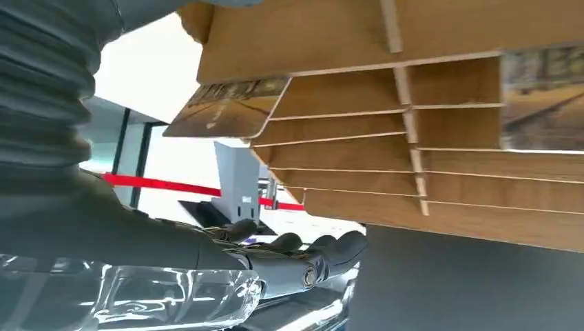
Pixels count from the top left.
Looking through the camera, the spot at <188, 72> is about 0.336 m away.
Between the spot at <398, 276> and the spot at <425, 27>, the one lying at greater depth is the spot at <398, 276>.
The segment joining the spot at <160, 202> and the spot at <398, 276> has a length of 3.556 m.
The actual distance between the spot at <481, 25> and the spot at <398, 257> is close to 0.192 m.
In this photo, of the spot at <160, 202> and the spot at <379, 129>, the one closer to the camera is the spot at <379, 129>.
